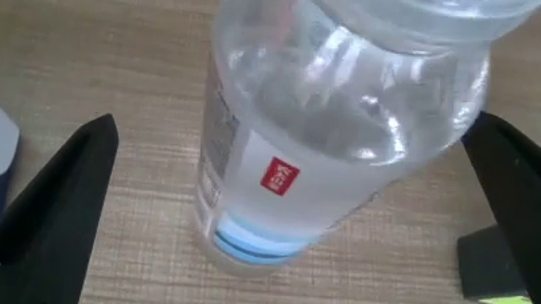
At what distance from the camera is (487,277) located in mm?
231

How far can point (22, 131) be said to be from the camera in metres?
0.244

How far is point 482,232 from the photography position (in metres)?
0.236

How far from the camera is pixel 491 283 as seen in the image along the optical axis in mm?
229

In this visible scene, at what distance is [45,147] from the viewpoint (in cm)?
24.3
